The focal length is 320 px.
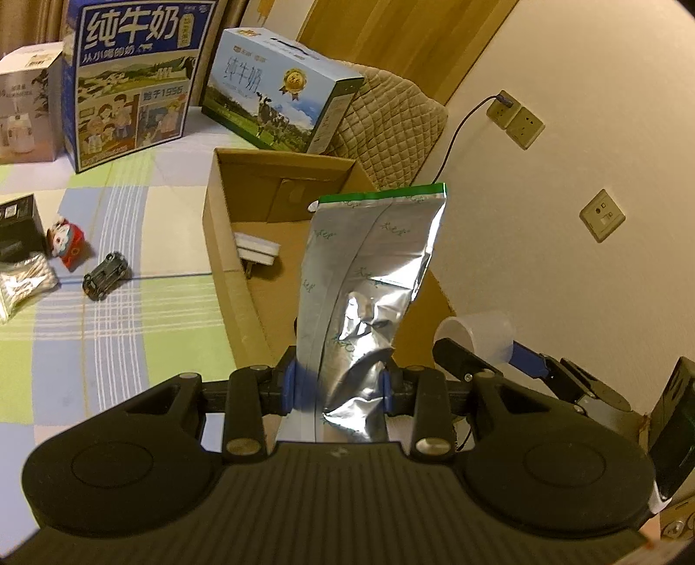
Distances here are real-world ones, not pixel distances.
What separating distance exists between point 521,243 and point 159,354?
0.79 metres

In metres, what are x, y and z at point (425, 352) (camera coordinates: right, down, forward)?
(0.106, 0.095, 0.383)

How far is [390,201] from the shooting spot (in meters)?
0.13

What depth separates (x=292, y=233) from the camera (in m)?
0.50

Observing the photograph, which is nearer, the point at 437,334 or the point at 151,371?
the point at 437,334

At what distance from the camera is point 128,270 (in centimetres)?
34.7

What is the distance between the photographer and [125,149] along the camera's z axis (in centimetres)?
43.6

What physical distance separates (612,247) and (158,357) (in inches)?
32.54

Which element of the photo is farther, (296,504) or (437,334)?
(437,334)

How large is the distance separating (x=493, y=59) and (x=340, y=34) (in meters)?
0.45

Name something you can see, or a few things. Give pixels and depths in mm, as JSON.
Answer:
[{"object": "white adapter", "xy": [258, 252], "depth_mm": 387}]

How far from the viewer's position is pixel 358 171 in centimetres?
46.0

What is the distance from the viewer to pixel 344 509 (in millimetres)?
44

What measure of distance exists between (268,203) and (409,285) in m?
0.38

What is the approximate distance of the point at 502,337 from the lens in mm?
220

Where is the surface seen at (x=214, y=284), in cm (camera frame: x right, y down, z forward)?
(-15.7, 1.1, 38.9)

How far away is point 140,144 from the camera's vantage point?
0.46 meters

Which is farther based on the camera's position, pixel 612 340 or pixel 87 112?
pixel 612 340
